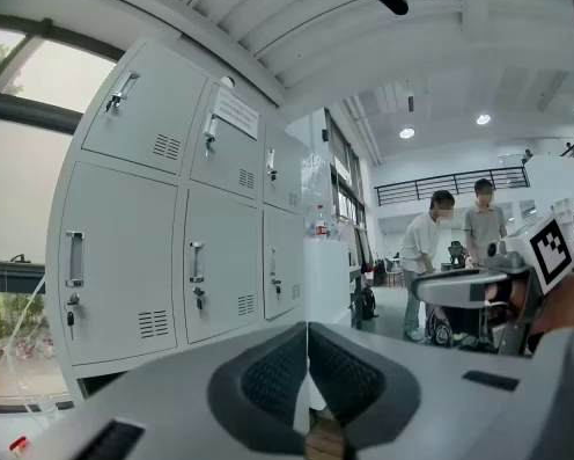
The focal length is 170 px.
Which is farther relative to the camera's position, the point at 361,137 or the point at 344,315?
the point at 361,137

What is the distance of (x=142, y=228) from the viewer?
355 millimetres

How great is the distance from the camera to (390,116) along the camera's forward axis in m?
4.185

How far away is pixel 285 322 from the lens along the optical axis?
27.62 inches

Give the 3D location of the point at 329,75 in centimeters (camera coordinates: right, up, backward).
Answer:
(37.9, 151.8, -136.7)

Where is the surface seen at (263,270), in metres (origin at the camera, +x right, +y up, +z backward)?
(-0.090, -0.152, -0.648)

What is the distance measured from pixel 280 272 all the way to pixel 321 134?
8.299ft

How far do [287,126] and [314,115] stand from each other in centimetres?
99.5

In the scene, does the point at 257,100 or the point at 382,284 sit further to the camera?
the point at 382,284

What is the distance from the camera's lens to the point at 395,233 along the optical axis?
198.94 inches

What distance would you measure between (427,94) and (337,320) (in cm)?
558.9

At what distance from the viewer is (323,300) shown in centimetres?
91.2

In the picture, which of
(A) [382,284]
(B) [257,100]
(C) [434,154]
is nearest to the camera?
(B) [257,100]

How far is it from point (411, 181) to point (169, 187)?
6.513 meters

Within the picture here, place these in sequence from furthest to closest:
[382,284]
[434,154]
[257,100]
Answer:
[434,154] → [382,284] → [257,100]

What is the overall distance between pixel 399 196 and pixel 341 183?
272.8cm

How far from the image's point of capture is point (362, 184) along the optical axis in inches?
220.93

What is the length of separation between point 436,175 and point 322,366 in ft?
22.016

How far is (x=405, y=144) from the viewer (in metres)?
4.973

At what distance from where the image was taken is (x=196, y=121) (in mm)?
484

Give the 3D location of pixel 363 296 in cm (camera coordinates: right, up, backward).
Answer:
(102.4, -89.0, -211.8)

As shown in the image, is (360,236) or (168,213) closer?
(168,213)

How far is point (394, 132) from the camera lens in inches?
187.29
